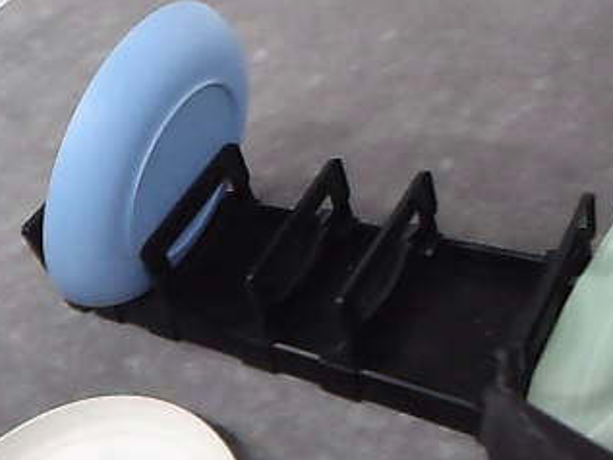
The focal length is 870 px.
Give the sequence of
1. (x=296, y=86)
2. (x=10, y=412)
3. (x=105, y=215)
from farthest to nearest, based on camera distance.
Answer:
1. (x=296, y=86)
2. (x=10, y=412)
3. (x=105, y=215)

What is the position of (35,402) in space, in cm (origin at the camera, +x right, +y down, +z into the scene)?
(-17.3, 11.1, 54.8)

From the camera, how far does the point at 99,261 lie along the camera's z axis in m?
0.486

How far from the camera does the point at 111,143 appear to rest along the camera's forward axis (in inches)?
17.64

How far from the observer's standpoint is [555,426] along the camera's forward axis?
117 millimetres

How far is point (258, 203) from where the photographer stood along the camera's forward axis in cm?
60.6

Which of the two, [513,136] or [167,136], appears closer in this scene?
[167,136]

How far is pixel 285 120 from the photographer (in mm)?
695

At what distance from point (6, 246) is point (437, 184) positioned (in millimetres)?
337

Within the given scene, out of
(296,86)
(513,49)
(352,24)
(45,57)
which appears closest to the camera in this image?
(513,49)

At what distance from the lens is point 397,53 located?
72.0 centimetres

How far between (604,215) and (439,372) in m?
0.144

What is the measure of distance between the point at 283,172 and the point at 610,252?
253mm

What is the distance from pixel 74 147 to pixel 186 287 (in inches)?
5.84

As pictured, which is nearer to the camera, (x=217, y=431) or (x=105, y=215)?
(x=105, y=215)

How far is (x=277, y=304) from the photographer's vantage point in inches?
20.06

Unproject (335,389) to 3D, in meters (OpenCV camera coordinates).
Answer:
(0.016, 0.089, 0.492)

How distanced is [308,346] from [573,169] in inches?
8.16

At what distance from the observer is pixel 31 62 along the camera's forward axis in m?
0.898

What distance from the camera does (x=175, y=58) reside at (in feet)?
1.541

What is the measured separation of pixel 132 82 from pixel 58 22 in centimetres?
55.7

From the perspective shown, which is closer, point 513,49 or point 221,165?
point 221,165

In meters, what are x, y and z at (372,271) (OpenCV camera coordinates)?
(0.035, 0.022, 0.472)
